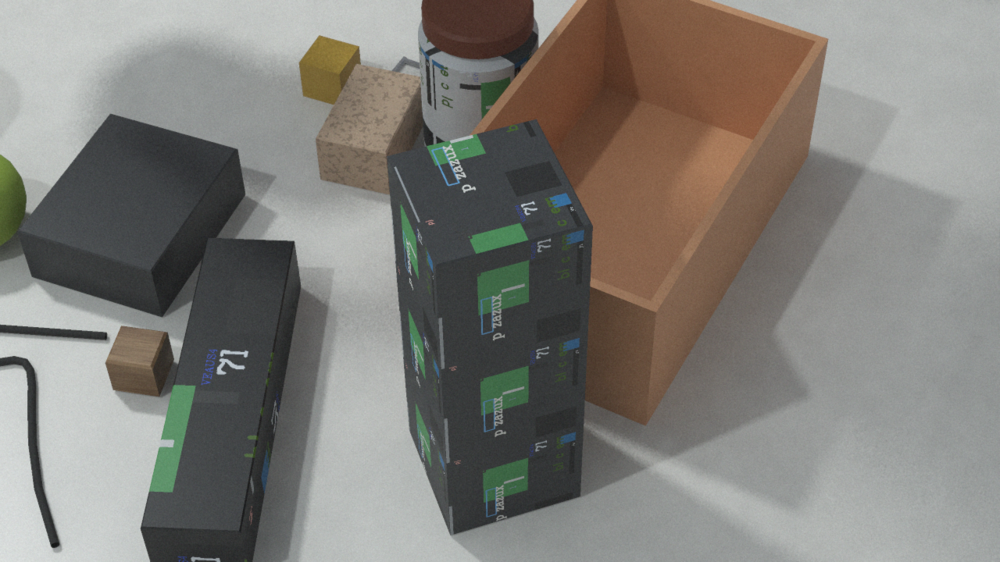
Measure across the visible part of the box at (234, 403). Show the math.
True span: about 5.3 cm
Edge pixels: (172, 392), (278, 411)
Span in pixels = sqrt((278 - 172)^2 + (411 - 392)^2) = 108 px
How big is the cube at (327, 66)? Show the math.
True span: about 4.0 cm
Edge pixels: (307, 97), (343, 42)
Span in pixels = sqrt((343 - 307)^2 + (97 - 42)^2) = 66 px
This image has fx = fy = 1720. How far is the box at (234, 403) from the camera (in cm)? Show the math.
Depth = focal length * true span / span in pixels = 1720 * 5.3 / 108 = 84.4 cm
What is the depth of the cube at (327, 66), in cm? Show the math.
Depth = focal length * true span / span in pixels = 1720 * 4.0 / 66 = 104.2 cm
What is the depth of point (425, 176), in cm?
70.9
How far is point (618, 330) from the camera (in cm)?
82.1
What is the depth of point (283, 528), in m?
0.825
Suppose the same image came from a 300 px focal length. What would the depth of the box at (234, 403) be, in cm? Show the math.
Depth = focal length * true span / span in pixels = 300 * 5.3 / 108 = 14.7 cm
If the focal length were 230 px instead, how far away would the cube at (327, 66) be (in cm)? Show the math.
Depth = focal length * true span / span in pixels = 230 * 4.0 / 66 = 13.9 cm
